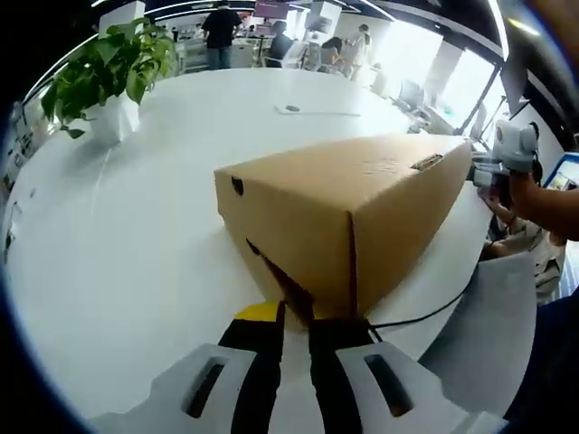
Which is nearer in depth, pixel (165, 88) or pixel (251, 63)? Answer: pixel (165, 88)
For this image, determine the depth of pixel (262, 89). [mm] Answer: 547
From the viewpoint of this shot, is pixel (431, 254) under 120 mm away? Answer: no
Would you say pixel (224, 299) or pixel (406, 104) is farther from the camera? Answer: pixel (406, 104)
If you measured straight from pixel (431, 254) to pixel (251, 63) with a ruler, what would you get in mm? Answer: 3145
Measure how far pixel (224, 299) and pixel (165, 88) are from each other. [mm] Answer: 811
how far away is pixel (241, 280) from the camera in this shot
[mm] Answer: 196
